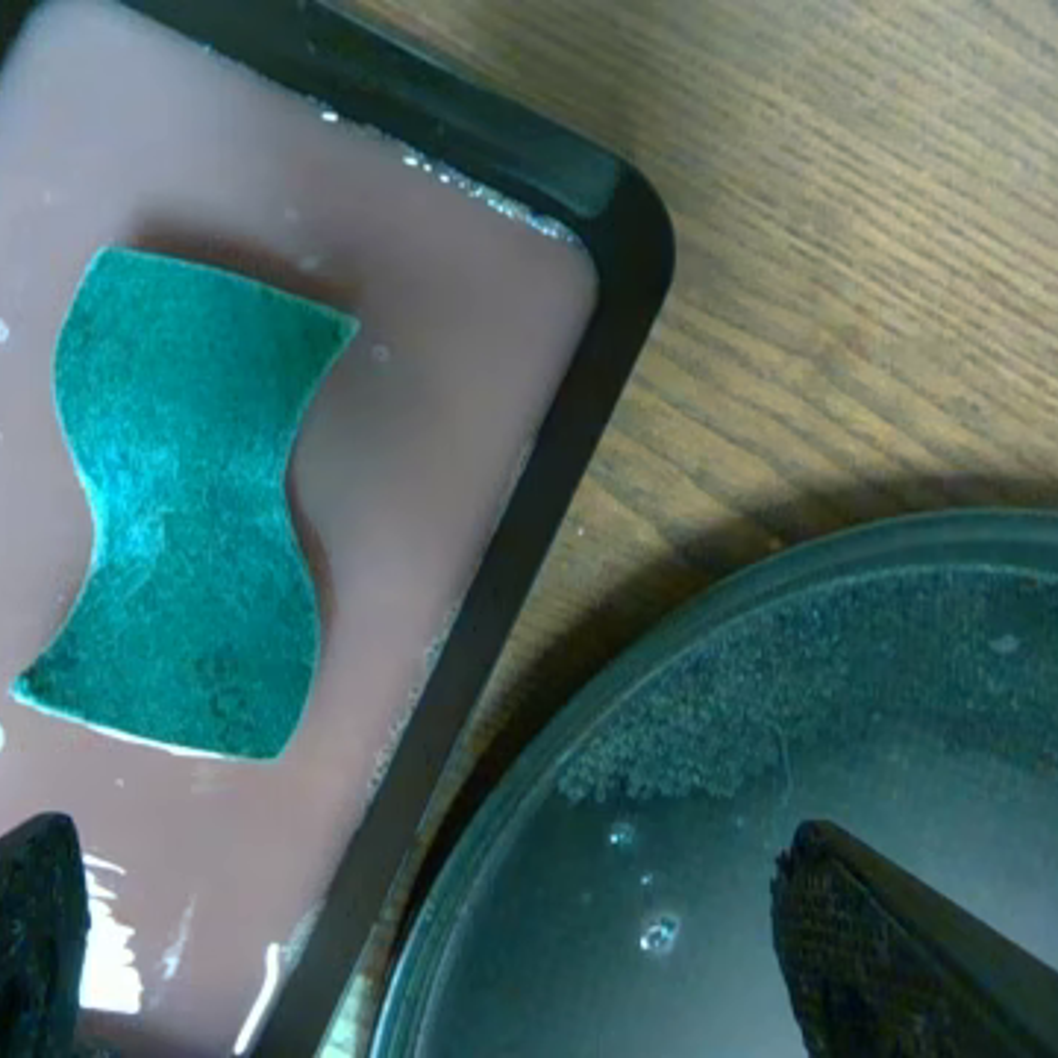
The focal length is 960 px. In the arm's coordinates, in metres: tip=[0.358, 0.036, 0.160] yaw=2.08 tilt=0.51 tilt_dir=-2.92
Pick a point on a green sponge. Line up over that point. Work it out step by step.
Green sponge: pixel (195, 354)
Going straight down, the gripper lands at: (335, 672)
Gap right in the picture ≈ -0.036 m
Gap up in the picture ≈ 0.079 m
Picture right, in the arm's axes = (cos(yaw), sin(yaw)) = (cos(2.08), sin(2.08)) = (-0.487, 0.873)
Picture up, in the arm's axes = (-sin(yaw), cos(yaw)) = (-0.873, -0.487)
Move = gap right * picture right + gap up * picture up = -0.036 * (-0.487, 0.873) + 0.079 * (-0.873, -0.487) = (-0.051, -0.070) m
Goal = tip + move = (0.358, 0.036) + (-0.051, -0.070) = (0.307, -0.034) m
Distance to move = sqrt((-0.051)^2 + (-0.070)^2) = 0.087 m
Lined up already (within 0.02 m)? 0.087 >= 0.02, so no
